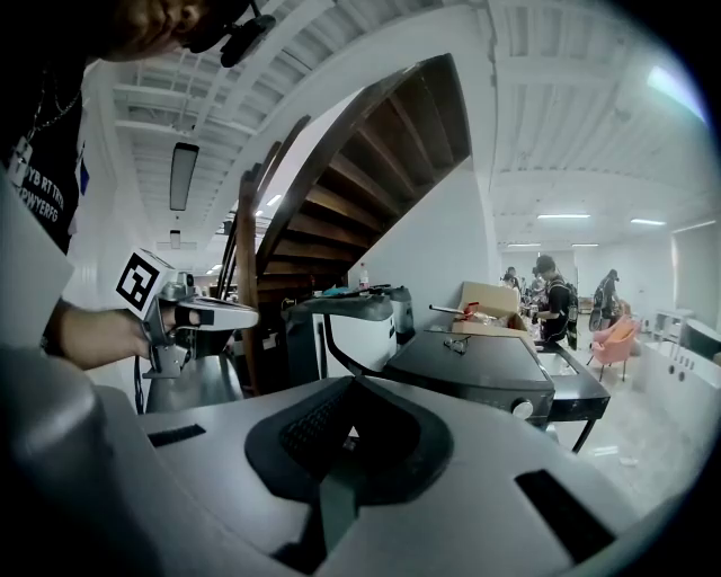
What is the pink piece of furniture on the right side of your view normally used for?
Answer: Sitting on
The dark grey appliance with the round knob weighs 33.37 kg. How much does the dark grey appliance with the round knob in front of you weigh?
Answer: 33.37 kg
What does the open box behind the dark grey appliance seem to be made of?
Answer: It seems to be made of cardboard.
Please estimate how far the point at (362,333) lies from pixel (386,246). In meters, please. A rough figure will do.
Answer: ~1.5 meters
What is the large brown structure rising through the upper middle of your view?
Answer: It is a staircase, seen from below.
